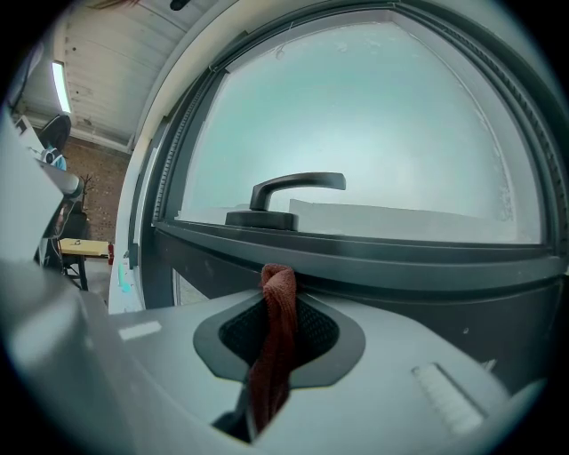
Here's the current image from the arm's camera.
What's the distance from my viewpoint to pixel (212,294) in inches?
6.4 inches
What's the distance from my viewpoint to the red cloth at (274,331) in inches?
3.4 inches
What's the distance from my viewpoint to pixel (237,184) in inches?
10.0 inches
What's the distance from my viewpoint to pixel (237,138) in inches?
11.1 inches
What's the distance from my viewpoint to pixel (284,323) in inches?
3.4 inches
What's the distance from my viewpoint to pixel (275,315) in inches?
3.4 inches
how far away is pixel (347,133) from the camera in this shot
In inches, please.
6.4 inches
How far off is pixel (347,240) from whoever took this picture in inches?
3.9 inches
